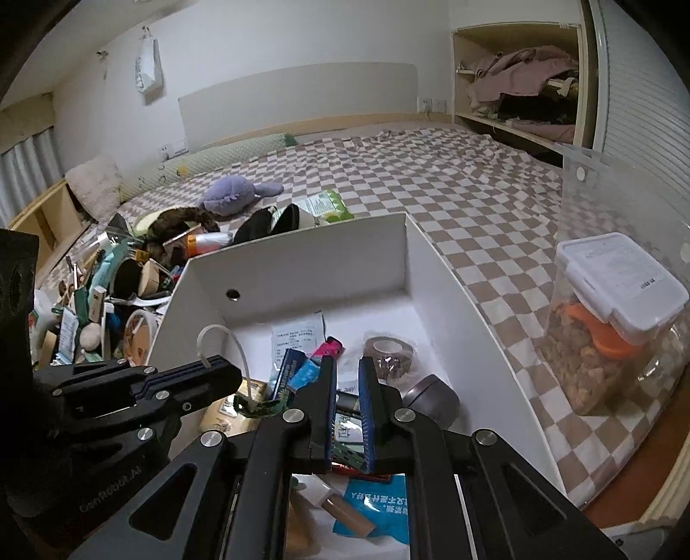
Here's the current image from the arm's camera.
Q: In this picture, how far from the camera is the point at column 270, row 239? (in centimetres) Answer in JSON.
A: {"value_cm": 27.6}
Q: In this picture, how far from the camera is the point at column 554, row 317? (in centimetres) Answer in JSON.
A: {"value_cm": 22.8}
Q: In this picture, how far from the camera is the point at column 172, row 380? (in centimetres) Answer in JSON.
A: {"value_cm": 10.7}
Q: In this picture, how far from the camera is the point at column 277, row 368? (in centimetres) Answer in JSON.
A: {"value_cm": 27.5}
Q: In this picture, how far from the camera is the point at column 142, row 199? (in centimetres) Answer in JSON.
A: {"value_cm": 86.5}
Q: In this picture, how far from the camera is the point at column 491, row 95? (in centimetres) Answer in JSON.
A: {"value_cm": 78.5}
